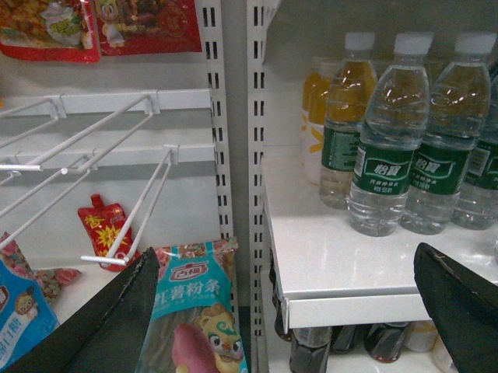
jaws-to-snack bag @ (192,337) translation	left: 4.1 inches, down: 14.2 inches, forward: 8.9 inches
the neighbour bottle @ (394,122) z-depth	12.6 inches
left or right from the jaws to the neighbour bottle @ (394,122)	right
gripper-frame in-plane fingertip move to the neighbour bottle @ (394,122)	right: 5.3 inches, down: 1.1 inches
